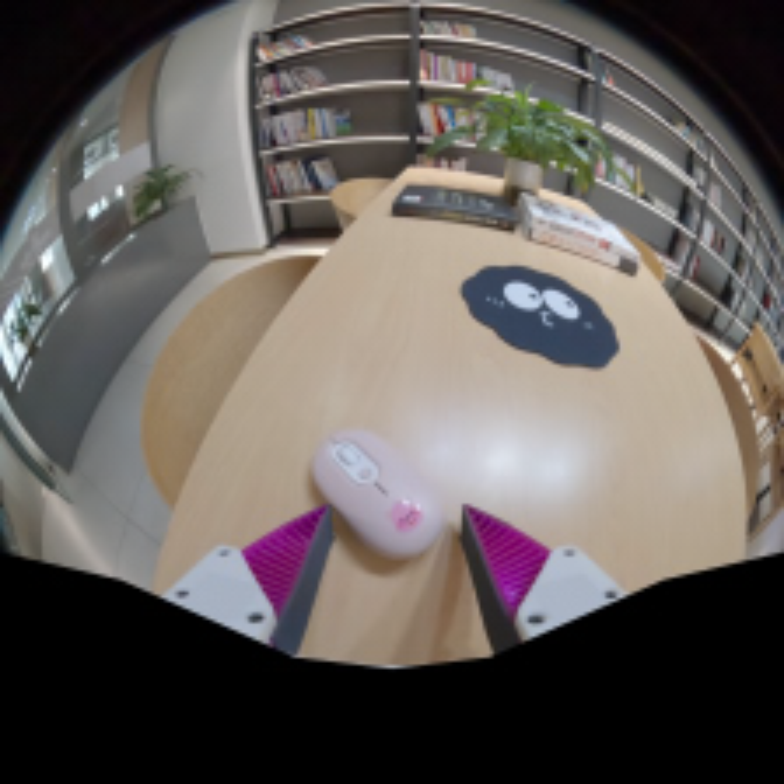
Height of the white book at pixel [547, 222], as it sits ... 5.4 cm
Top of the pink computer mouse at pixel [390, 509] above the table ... 3.6 cm
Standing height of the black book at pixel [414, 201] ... 3.1 cm
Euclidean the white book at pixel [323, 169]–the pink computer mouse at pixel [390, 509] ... 230.5 cm
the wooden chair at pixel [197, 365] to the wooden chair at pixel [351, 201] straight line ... 75.2 cm
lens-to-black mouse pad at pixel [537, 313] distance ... 34.1 cm
